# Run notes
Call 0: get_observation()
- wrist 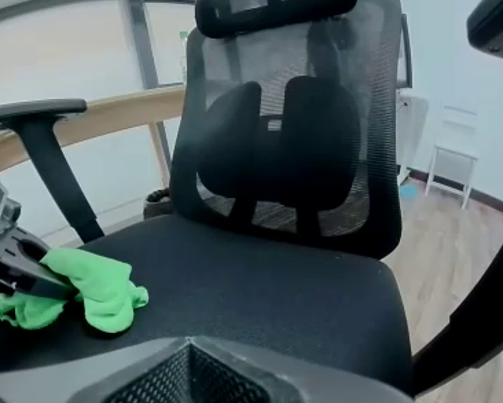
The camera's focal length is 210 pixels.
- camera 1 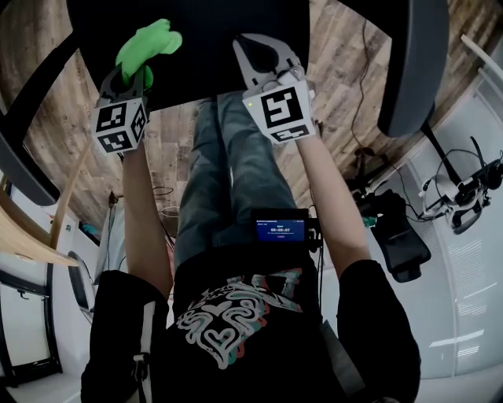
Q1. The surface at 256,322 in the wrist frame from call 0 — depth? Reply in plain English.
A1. The distance from the camera to the surface at 256,322 in the wrist frame from call 0 is 18.2 cm.

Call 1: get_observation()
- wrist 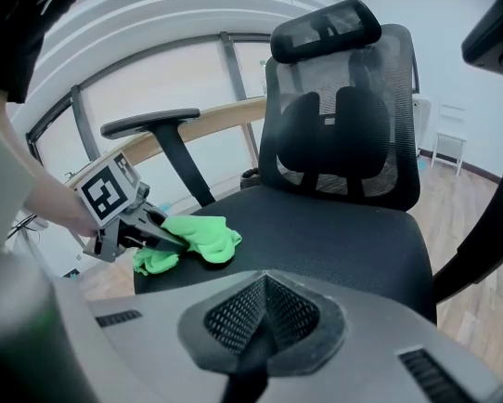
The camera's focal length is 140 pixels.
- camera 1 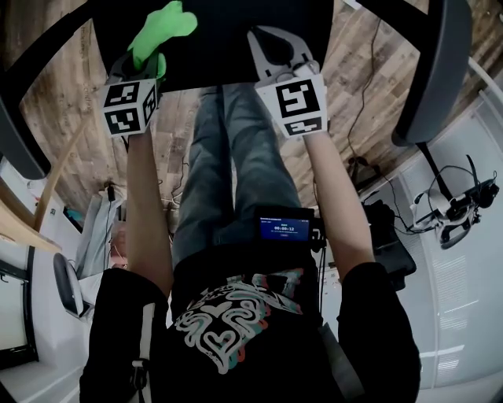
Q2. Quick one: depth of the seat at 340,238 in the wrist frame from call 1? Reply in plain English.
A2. From where the picture was taken, the seat at 340,238 in the wrist frame from call 1 is about 19.1 cm away.

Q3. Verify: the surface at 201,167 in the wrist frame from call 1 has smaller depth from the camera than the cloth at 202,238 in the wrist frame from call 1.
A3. No.

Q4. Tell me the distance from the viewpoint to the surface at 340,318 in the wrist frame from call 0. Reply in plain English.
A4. The depth of the surface at 340,318 in the wrist frame from call 0 is 18.6 cm.

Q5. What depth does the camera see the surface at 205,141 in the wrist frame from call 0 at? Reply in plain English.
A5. The distance between the camera and the surface at 205,141 in the wrist frame from call 0 comes out to 45.7 cm.

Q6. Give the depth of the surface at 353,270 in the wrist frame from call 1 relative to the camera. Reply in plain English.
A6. The surface at 353,270 in the wrist frame from call 1 sits 13.4 cm from the camera.

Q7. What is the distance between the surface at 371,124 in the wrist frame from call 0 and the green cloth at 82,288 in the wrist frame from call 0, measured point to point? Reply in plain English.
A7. The real-world distance between the surface at 371,124 in the wrist frame from call 0 and the green cloth at 82,288 in the wrist frame from call 0 is approximately 45.2 cm.

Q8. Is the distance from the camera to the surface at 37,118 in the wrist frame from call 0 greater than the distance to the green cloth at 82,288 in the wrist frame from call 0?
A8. Yes.

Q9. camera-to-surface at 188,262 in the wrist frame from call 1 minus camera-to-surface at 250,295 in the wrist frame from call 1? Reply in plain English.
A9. The additional distance from the camera to the surface at 188,262 in the wrist frame from call 1, beyond the surface at 250,295 in the wrist frame from call 1, is 15.0 cm.

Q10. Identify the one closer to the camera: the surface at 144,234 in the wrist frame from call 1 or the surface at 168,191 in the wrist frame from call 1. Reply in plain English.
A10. Of the surface at 144,234 in the wrist frame from call 1 and the surface at 168,191 in the wrist frame from call 1, the camera is closer to the surface at 144,234 in the wrist frame from call 1.

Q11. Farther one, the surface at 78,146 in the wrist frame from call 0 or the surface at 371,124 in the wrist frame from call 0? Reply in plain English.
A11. Checking the surface at 78,146 in the wrist frame from call 0 against the surface at 371,124 in the wrist frame from call 0, the farther from the camera turns out to be the surface at 78,146 in the wrist frame from call 0.

